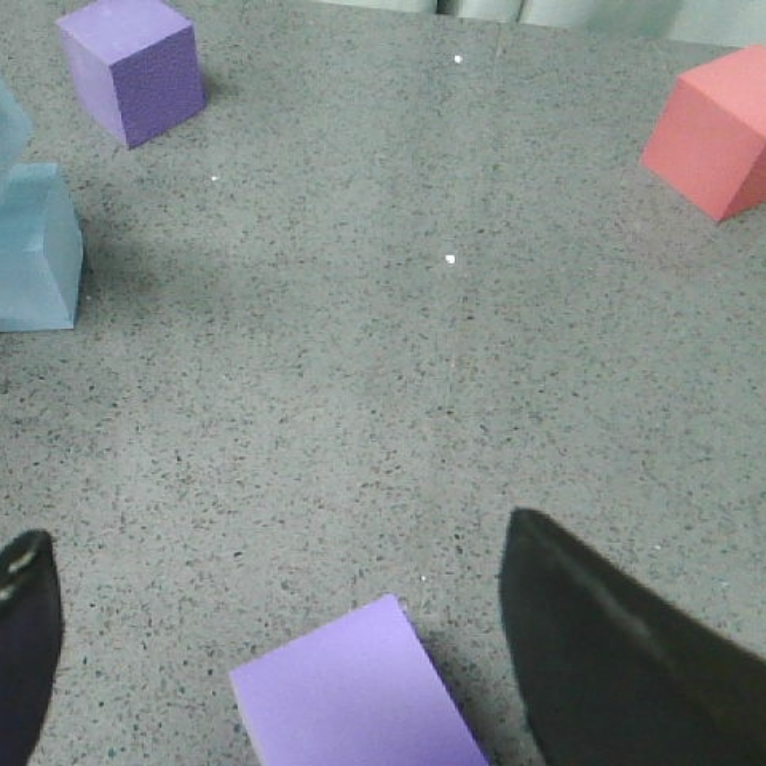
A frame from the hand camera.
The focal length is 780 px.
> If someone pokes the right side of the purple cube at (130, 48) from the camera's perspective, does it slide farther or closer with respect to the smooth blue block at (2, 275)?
Closer.
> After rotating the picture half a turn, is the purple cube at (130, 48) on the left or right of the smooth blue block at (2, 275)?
Left.
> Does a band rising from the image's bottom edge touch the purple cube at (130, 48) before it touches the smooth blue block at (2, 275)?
No.
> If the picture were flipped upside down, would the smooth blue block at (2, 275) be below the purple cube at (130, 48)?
No.
